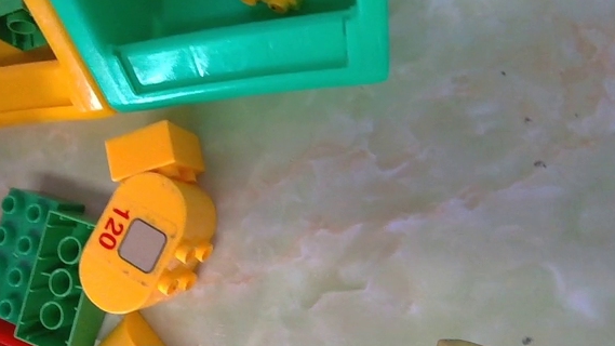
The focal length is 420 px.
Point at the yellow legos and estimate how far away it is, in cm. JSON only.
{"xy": [150, 243], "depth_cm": 17.7}
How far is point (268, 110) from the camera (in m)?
0.203
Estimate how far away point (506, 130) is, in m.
0.177
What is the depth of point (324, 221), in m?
0.192
